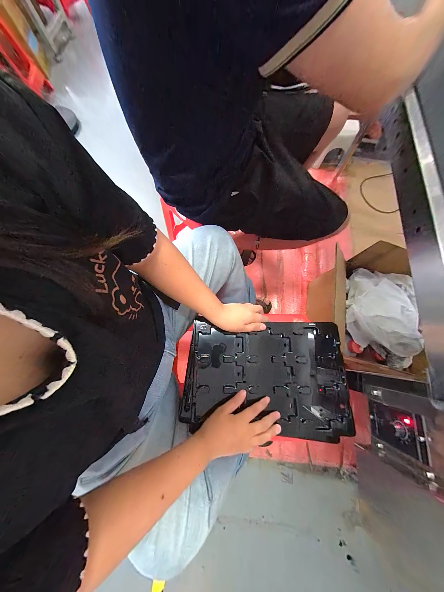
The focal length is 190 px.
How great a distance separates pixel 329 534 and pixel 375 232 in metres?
1.48

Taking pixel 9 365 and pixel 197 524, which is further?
pixel 197 524

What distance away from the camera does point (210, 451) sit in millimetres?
323

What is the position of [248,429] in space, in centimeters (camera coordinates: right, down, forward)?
(5.0, 25.2, 35.6)

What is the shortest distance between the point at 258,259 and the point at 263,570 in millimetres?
1296

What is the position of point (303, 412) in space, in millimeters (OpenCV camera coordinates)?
(168, 240, 389)

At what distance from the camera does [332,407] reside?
1.290 ft

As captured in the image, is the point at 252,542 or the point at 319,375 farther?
the point at 252,542

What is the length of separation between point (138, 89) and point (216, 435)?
59.8 centimetres

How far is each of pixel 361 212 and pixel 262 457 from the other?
139.7 centimetres

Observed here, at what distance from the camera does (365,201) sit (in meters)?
1.15

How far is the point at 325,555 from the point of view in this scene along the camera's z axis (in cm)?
72.8

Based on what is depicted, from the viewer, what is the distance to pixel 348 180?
1201mm

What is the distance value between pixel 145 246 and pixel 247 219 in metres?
0.38

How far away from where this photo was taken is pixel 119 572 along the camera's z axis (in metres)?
1.55

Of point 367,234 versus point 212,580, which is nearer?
point 212,580

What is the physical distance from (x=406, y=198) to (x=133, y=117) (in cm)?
70.2

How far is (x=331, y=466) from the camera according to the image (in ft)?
2.62

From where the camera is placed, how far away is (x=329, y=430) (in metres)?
0.38

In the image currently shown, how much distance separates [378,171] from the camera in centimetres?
113.4

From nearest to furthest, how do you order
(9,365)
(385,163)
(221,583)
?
(9,365) → (221,583) → (385,163)

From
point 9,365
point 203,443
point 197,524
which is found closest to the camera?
point 9,365

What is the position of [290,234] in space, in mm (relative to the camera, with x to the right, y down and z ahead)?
(220, -198, 605)
